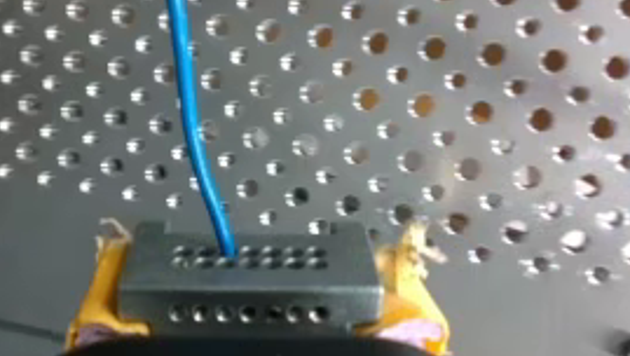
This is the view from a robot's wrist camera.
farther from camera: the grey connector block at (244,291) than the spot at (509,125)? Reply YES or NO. NO
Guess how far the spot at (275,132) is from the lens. ~27.1 cm
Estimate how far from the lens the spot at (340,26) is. ~26.2 cm
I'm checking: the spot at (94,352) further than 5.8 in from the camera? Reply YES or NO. NO
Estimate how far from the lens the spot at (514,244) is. ~26.0 cm
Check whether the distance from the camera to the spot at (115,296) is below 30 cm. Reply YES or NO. YES
